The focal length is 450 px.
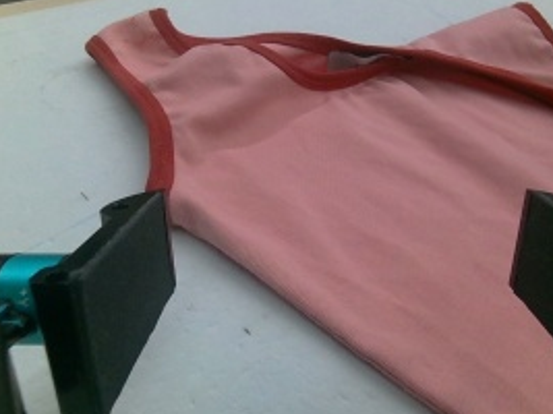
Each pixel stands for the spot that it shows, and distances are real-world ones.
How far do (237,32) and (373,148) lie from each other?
0.500 feet

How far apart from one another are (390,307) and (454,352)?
24 millimetres

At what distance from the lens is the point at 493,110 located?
255 mm

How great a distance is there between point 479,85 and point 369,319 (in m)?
0.187

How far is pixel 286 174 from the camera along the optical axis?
199 millimetres

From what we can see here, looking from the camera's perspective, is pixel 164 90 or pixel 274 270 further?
pixel 164 90

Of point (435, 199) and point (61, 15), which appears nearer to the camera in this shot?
point (435, 199)

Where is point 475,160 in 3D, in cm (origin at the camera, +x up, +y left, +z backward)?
(2.3, -9.8, -21.6)

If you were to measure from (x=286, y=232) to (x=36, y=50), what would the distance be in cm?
20.4

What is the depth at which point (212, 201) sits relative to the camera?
18.2cm

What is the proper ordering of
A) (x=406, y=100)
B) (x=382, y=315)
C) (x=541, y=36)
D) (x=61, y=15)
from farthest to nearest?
1. (x=61, y=15)
2. (x=541, y=36)
3. (x=406, y=100)
4. (x=382, y=315)

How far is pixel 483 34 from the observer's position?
286mm

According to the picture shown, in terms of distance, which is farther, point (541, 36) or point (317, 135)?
point (541, 36)

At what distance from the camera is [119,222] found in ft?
0.275

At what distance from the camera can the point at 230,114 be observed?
0.218 metres

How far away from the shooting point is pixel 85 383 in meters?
0.070

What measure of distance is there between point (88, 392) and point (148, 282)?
0.079 ft

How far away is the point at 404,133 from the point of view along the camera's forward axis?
0.230 metres

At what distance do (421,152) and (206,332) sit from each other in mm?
139

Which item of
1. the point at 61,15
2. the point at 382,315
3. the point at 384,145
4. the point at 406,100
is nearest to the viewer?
the point at 382,315

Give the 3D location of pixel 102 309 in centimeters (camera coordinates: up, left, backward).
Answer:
(-1.6, 2.7, -7.2)

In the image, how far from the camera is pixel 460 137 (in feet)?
0.755

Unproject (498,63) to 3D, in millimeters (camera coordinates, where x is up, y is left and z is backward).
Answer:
(91, -141, -277)
